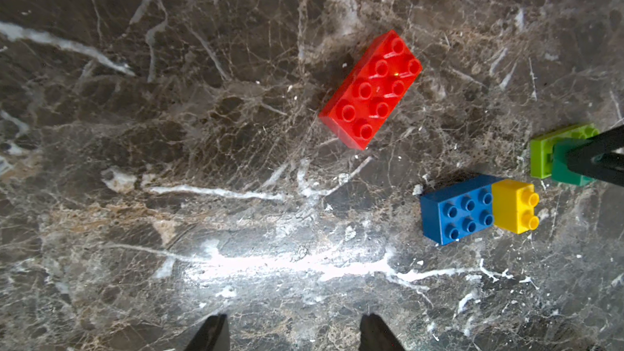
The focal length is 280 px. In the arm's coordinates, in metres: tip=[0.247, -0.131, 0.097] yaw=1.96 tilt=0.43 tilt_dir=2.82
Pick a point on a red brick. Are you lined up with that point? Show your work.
Red brick: at (371, 89)
Spot straight below the gripper: (254, 235)
Offset right in the picture: about 0.067 m
Offset up in the picture: about 0.086 m
Picture right, in the arm's axes = (cos(yaw), sin(yaw)) = (cos(1.96), sin(1.96)) = (-0.379, 0.925)
Picture up, in the arm's axes = (-sin(yaw), cos(yaw)) = (-0.925, -0.379)
Move = offset right * picture right + offset up * picture up = 0.067 * (-0.379, 0.925) + 0.086 * (-0.925, -0.379) = (-0.105, 0.029) m
Goal = tip + move = (0.247, -0.131) + (-0.105, 0.029) = (0.142, -0.102) m
Distance to move = sqrt((-0.105)^2 + 0.029^2) = 0.109 m
Lined up (within 0.02 m)? 0.109 >= 0.02, so no
